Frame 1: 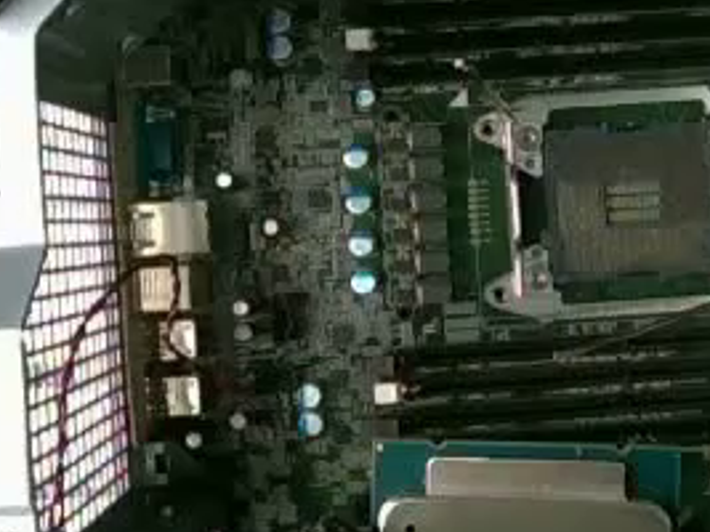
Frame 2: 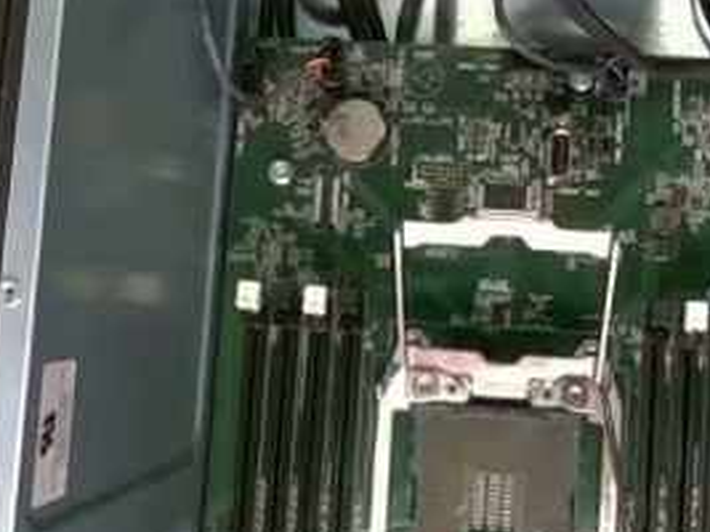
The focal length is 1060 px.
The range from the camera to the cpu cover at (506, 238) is 0.329 meters.
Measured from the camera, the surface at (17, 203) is 0.195 meters away.
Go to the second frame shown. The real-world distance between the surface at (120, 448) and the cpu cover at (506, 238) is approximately 0.131 meters.
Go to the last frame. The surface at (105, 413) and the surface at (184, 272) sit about 0.063 meters from each other.
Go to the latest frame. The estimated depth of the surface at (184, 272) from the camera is 0.312 meters.
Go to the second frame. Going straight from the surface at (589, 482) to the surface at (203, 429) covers 0.120 meters.
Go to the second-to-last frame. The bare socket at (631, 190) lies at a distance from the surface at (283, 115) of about 0.119 meters.
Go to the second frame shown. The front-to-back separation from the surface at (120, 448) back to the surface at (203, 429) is 0.063 meters.
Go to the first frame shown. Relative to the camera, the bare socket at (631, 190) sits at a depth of 0.345 meters.
